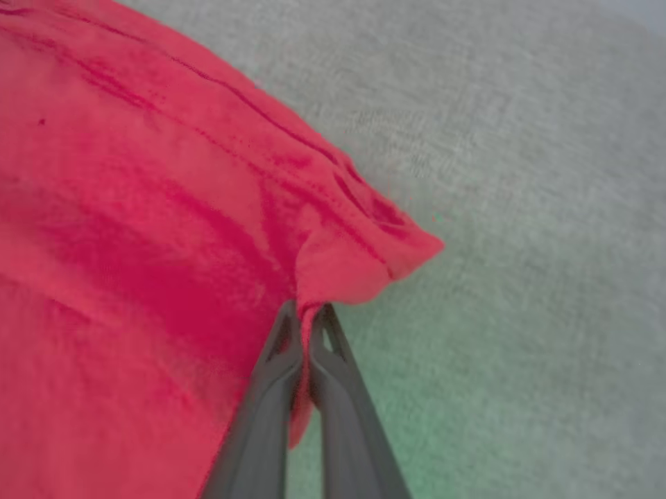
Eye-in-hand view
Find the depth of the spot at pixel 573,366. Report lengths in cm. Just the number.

14.3

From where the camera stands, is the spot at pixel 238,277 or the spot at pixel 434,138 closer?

spot at pixel 238,277

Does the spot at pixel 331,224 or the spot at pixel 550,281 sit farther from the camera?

spot at pixel 550,281

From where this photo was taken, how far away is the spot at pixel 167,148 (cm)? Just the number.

12.6

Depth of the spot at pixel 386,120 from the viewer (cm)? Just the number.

14.2

